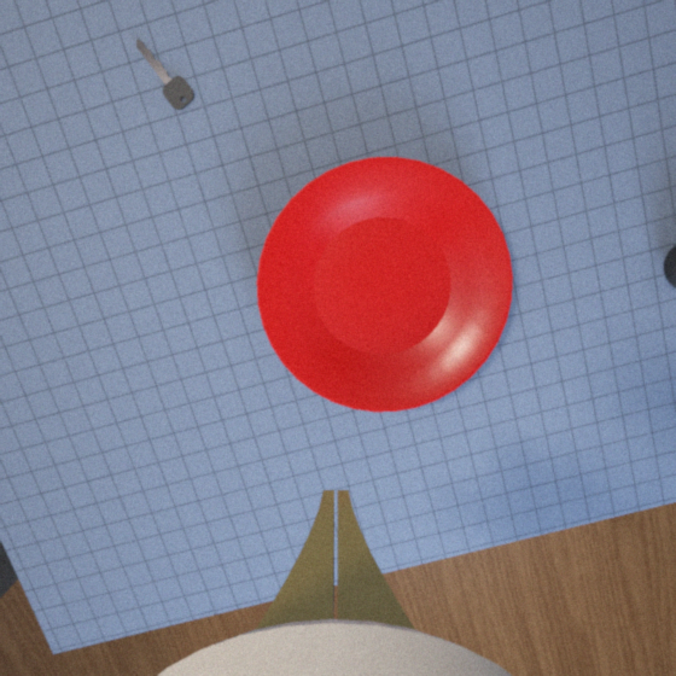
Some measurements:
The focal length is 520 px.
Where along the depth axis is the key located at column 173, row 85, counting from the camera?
About 35.6 cm
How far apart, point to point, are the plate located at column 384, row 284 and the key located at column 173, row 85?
About 20.2 cm
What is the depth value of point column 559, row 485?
About 41.9 cm
